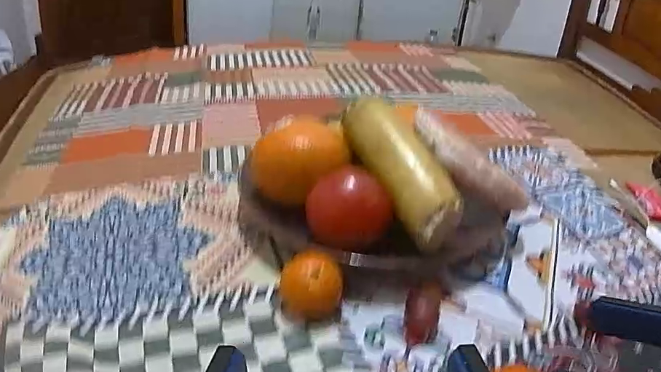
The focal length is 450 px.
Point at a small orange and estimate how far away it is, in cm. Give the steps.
Position in the image: (309, 279)
Opposite edges: (311, 250), (311, 319)
Size in the image = 319 - 250 = 69 px
Actual size: about 3.7 cm
Depth = focal length * actual size / size in the image = 450 * 3.7 / 69 = 24.1 cm
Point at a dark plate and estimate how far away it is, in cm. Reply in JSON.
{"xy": [483, 230], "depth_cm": 28.8}
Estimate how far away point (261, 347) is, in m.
0.23
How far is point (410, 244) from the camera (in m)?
0.27
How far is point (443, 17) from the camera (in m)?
2.15
